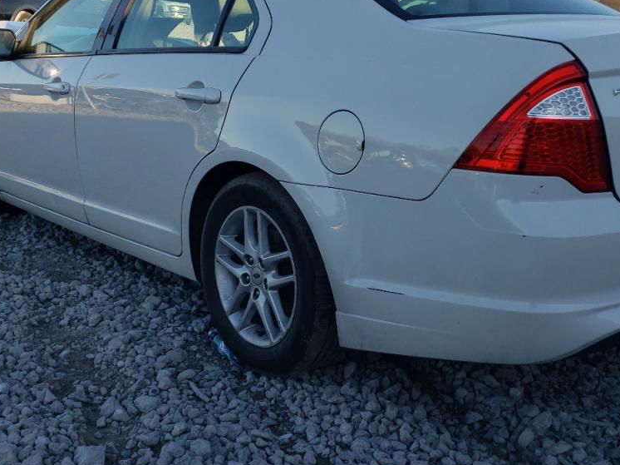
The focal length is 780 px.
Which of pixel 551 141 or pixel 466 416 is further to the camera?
pixel 466 416

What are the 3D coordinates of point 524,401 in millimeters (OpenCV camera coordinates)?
(757, 596, 2767)

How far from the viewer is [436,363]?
3061 millimetres

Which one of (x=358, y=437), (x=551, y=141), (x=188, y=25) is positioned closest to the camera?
(x=551, y=141)

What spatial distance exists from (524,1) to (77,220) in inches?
91.4

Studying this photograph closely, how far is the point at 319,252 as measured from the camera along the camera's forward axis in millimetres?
2592

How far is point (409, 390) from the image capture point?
2.87 meters

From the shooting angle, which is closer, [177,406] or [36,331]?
[177,406]

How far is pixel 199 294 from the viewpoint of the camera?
381 centimetres

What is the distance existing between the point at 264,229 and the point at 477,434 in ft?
3.33

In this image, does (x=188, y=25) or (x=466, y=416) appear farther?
(x=188, y=25)

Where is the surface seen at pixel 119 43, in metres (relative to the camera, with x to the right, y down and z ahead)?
(-0.86, -0.86, 3.56)

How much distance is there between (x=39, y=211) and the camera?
4.25 metres

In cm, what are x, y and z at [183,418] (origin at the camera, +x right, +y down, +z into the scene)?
(-43, 63, 272)

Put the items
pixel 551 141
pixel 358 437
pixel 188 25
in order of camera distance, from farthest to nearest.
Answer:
1. pixel 188 25
2. pixel 358 437
3. pixel 551 141

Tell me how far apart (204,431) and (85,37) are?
219 cm

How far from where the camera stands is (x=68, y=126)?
3.74m

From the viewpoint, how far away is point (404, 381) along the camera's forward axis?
2.92 metres

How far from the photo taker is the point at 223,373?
303 cm

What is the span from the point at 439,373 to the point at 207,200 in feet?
3.67

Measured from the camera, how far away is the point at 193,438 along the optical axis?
2599 millimetres

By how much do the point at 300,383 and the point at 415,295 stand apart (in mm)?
759

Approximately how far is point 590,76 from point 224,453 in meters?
1.58
